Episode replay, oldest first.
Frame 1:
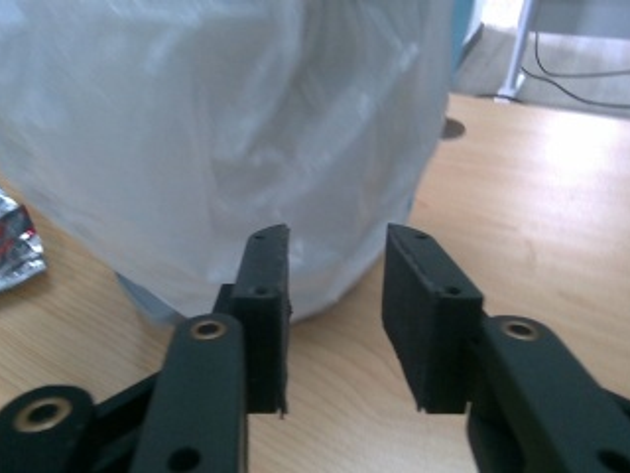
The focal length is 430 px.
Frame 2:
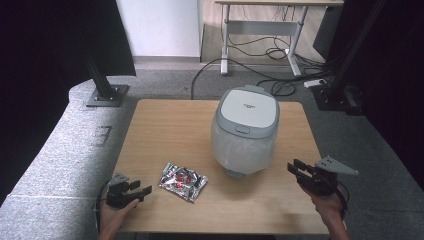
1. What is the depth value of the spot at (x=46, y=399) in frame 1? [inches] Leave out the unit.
2.3
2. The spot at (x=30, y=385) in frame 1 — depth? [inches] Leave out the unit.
10.2
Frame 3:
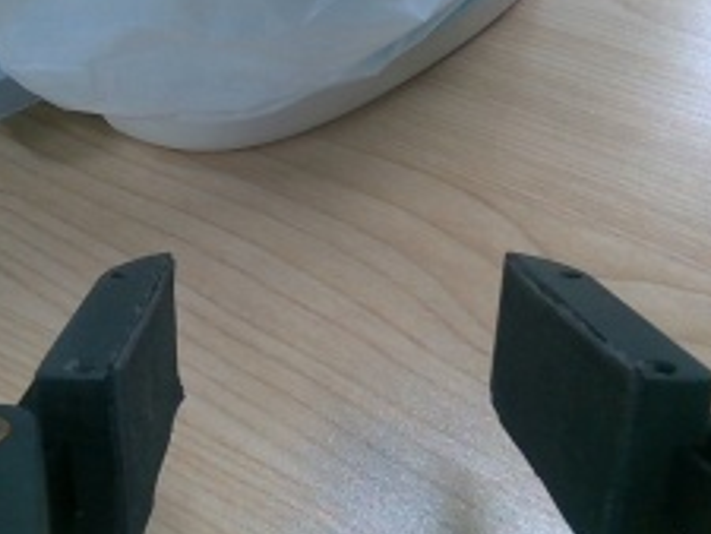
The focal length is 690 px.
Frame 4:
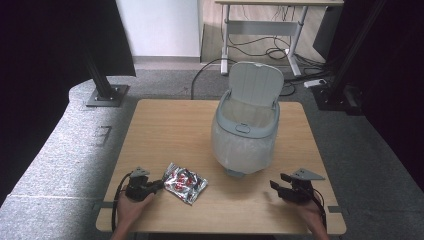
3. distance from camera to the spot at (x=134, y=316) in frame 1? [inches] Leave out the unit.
11.6
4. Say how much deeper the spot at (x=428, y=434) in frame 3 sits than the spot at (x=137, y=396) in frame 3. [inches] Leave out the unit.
2.5
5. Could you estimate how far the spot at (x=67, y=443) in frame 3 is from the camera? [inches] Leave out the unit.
2.6
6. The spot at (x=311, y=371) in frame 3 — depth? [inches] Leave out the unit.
5.7
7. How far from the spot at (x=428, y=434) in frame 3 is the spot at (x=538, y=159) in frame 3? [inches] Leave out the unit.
3.3
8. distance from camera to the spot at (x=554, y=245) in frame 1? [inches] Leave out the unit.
12.7
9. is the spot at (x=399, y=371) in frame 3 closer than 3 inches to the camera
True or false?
False
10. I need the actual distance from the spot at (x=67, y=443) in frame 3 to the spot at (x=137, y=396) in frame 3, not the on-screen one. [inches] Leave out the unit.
0.4
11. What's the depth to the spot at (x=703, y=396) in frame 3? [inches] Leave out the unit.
2.9
